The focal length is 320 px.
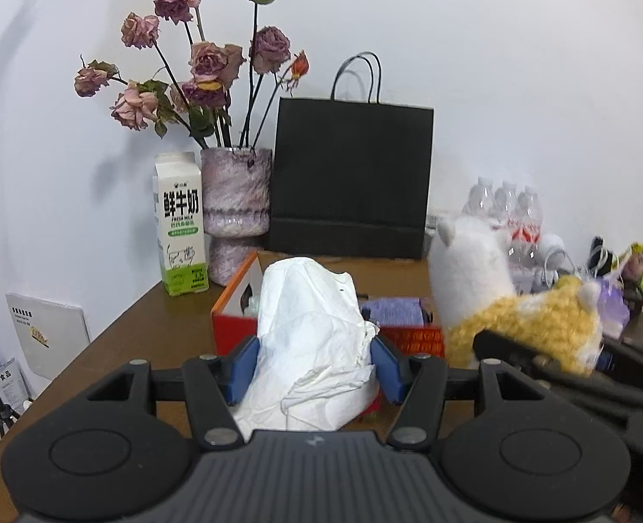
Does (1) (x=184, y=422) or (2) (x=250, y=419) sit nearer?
(2) (x=250, y=419)

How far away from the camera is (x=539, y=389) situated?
0.233 feet

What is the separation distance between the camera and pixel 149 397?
74 mm

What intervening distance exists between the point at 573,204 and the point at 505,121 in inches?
11.00

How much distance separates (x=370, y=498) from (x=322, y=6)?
28.03 inches

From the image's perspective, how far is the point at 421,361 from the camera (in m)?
0.10

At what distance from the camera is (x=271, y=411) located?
4.63 inches

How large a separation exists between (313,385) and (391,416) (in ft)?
0.62

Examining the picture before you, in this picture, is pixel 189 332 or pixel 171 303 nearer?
pixel 189 332

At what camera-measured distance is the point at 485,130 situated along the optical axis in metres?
0.57

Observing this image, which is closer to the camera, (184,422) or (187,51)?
(184,422)

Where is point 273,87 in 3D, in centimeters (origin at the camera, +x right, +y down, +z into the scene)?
(-9.1, -33.5, 55.2)

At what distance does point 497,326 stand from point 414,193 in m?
0.38

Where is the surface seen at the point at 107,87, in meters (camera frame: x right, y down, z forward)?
(-0.489, -0.401, 0.537)

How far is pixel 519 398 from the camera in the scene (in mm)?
75

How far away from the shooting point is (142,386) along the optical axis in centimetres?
7.6

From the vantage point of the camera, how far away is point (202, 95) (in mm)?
382

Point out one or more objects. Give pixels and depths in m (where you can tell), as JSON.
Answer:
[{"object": "black paper bag", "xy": [352, 174], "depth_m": 0.496}, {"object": "crumpled white cloth", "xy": [314, 338], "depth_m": 0.145}, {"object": "milk carton", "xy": [182, 225], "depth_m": 0.477}, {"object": "open orange box", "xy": [236, 316]}]
